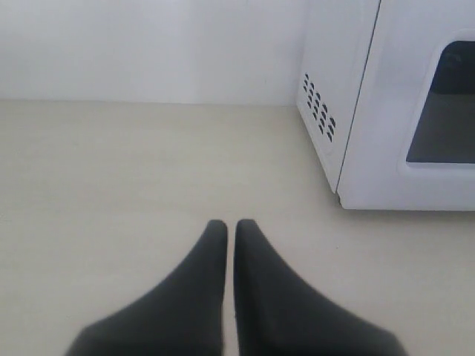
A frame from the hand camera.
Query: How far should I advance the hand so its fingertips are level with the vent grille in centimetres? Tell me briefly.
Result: Roughly 38.0 cm.
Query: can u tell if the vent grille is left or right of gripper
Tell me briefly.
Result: Looks like right.
